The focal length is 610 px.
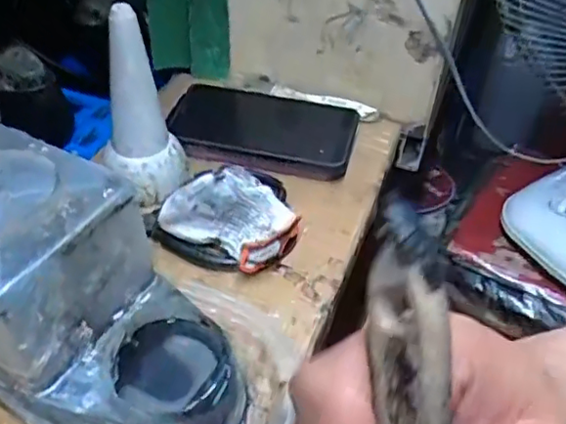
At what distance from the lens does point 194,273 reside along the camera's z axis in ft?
1.391

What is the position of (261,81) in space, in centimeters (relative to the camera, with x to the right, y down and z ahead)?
(-2.1, -12.6, 58.5)

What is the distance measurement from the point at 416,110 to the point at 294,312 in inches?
9.83

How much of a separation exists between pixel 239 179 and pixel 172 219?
0.180 feet

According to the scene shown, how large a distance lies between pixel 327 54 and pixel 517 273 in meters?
0.323

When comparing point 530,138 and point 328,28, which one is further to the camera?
point 530,138

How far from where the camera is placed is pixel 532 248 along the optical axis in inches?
26.39

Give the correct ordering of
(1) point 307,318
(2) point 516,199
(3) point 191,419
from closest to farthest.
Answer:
(3) point 191,419, (1) point 307,318, (2) point 516,199

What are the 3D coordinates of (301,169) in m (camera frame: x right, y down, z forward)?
(0.015, -0.035, 0.499)

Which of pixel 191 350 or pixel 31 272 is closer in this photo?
pixel 31 272

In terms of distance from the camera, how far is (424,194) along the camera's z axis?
100.5 centimetres

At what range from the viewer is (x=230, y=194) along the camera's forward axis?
40.2 centimetres

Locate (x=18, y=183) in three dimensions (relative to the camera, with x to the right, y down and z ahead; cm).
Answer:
(-13.9, -1.5, 31.7)

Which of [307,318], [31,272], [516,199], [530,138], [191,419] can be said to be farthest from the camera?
[530,138]

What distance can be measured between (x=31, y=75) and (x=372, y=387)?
0.468 metres

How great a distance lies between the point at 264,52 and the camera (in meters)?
0.563

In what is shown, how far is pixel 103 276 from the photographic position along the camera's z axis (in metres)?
0.325

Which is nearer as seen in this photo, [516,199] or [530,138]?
[516,199]

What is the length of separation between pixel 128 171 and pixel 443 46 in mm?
276

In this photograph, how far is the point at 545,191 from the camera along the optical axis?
27.67 inches

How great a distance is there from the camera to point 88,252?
1.007ft

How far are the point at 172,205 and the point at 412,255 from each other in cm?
29.9

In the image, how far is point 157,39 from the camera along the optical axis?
0.598 metres
